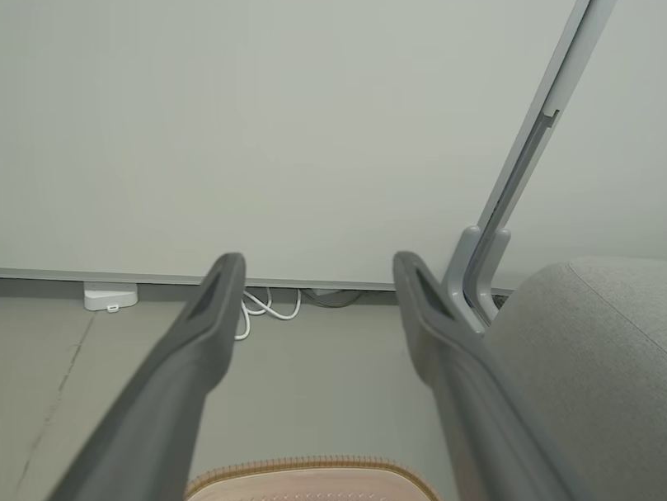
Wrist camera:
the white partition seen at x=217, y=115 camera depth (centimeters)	62
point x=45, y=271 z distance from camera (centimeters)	70
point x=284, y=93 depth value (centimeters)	62
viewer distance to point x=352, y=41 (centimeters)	60
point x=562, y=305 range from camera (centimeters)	54
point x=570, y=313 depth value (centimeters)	53
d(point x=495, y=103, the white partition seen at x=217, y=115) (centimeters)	48
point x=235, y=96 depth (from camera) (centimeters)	61
